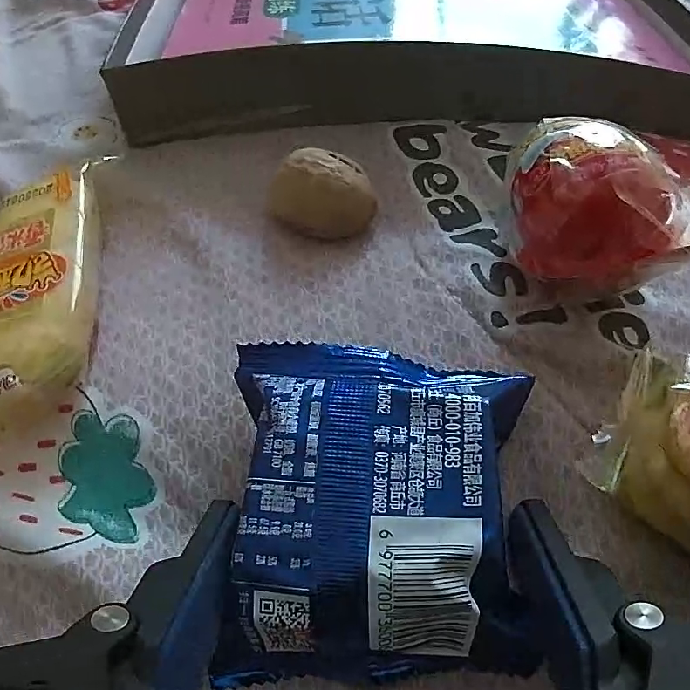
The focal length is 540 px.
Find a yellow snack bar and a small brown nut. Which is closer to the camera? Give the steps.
Yellow snack bar: at (30, 315), depth ≈ 11.7 cm
Small brown nut: at (320, 193), depth ≈ 16.0 cm
Comparison: 11.7 < 16.0
Answer: yellow snack bar
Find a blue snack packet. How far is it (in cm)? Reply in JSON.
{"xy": [369, 556], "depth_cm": 9.8}
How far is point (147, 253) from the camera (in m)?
0.161
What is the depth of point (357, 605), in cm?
9.6
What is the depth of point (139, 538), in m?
0.114
